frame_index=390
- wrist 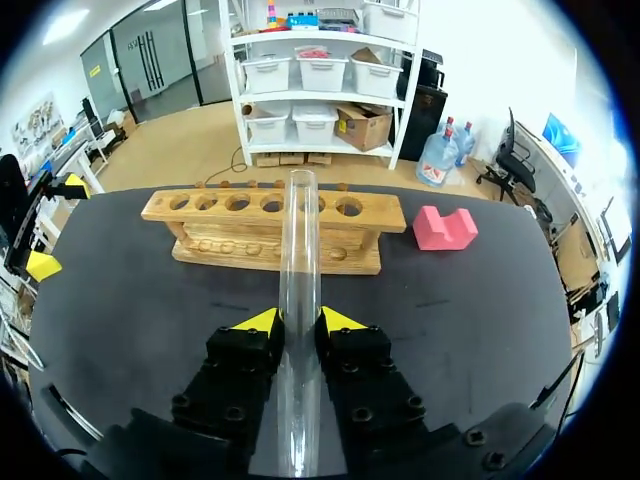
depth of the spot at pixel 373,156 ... 163.4 centimeters
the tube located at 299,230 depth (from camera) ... 11.2 centimeters
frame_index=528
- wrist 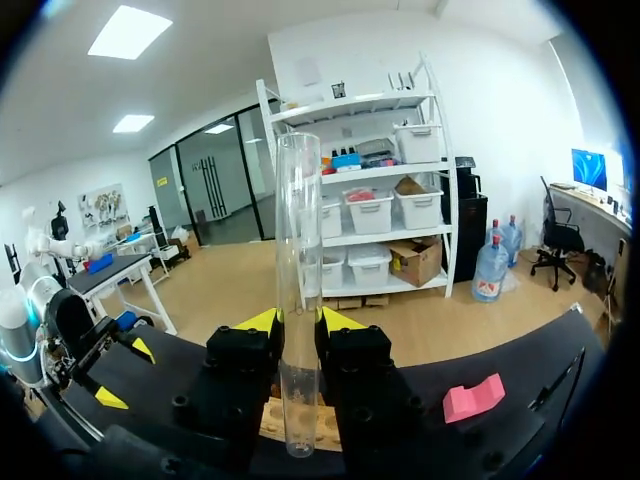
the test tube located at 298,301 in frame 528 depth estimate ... 8.7 centimeters
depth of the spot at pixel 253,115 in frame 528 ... 296.1 centimeters
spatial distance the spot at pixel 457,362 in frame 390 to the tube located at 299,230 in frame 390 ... 22.2 centimeters
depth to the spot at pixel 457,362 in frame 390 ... 15.1 centimeters
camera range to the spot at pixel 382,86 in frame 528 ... 136.2 centimeters
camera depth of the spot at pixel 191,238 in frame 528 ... 369.5 centimeters
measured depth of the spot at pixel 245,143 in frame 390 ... 141.8 centimeters
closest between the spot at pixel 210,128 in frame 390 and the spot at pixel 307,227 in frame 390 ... the spot at pixel 307,227 in frame 390
